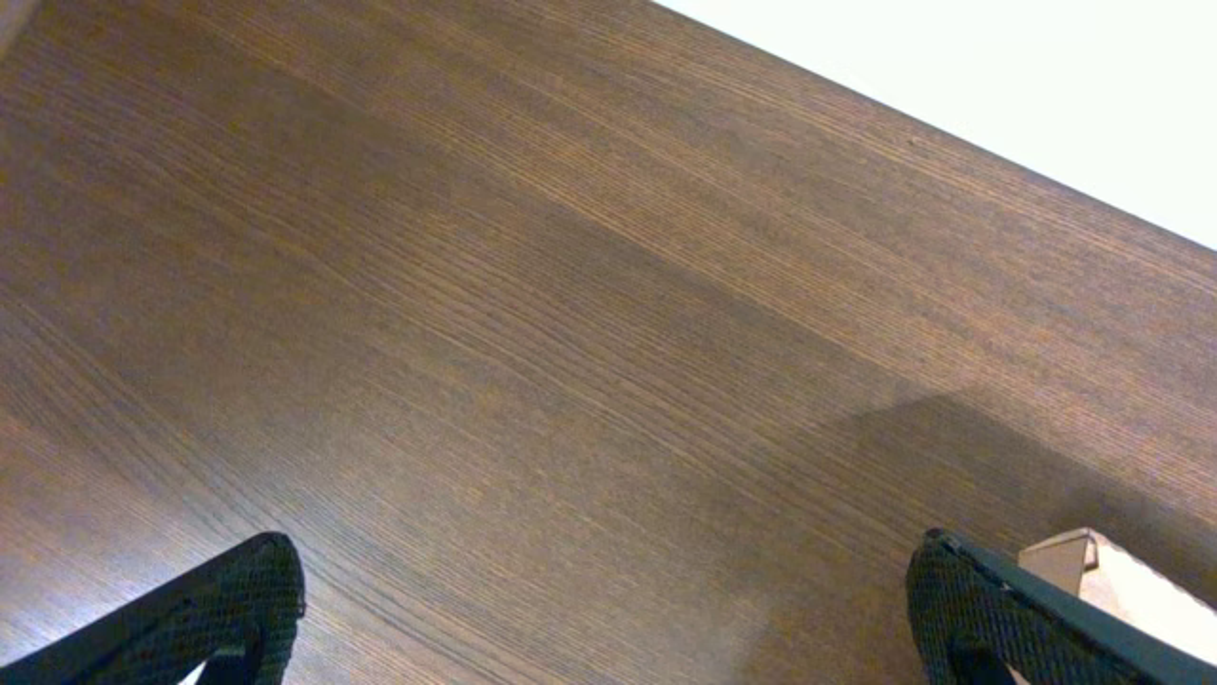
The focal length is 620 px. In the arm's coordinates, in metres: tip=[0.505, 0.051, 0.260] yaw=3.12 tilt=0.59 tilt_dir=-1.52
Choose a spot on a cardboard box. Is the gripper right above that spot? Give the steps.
Cardboard box: pixel (1126, 575)
Spot straight below the gripper: (628, 464)
Error right in the image ≈ 0.232 m
Error up in the image ≈ -0.043 m
Image right, in the arm's axes = (cos(yaw), sin(yaw)) = (cos(3.12), sin(3.12)) = (-1.000, 0.022)
Image up, in the arm's axes = (-sin(yaw), cos(yaw)) = (-0.022, -1.000)
Move = error right · image right + error up · image up = 0.232 · (-1.000, 0.022) + (-0.043) · (-0.022, -1.000) = (-0.231, 0.048) m
Goal = tip + move = (0.505, 0.051) + (-0.231, 0.048) = (0.274, 0.099) m
Length of the move = √((-0.231)² + 0.048²) = 0.236 m
Lined up (within 0.02 m)? 0.236 ≥ 0.02, so no
